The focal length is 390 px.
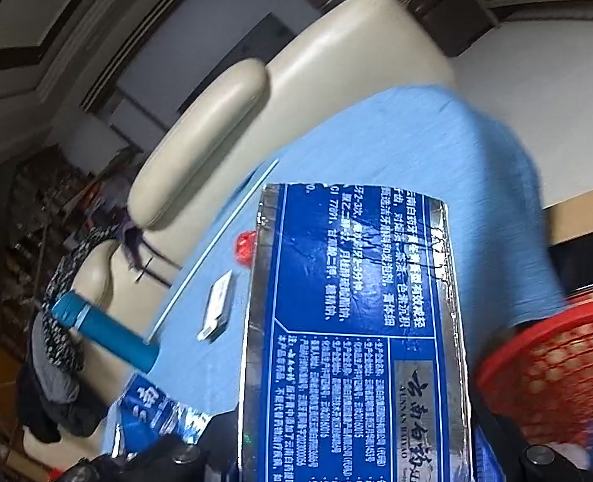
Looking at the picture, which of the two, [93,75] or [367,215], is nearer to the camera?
[367,215]

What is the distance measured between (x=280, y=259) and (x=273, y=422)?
4.3 cm

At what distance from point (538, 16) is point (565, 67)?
0.837 meters

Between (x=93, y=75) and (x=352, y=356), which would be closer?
(x=352, y=356)

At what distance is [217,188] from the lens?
3.224 ft

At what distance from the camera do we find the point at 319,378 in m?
0.086

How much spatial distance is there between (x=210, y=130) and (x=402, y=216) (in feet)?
2.809

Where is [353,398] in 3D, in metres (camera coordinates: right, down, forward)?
(0.013, 0.037, 0.084)

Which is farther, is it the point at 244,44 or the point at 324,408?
the point at 244,44

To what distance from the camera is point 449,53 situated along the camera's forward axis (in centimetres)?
224.6

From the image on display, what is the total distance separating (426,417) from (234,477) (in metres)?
0.048

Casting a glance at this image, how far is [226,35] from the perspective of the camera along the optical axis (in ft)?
13.899

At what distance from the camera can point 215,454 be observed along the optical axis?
0.078 meters

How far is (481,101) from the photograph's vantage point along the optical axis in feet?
5.374

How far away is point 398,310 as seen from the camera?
95mm

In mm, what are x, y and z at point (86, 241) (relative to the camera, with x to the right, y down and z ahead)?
(-714, -13, 1167)

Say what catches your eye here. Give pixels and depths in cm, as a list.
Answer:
- blue printed carton [352,337]: 9.1 cm

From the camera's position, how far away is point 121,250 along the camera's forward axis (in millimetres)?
1112
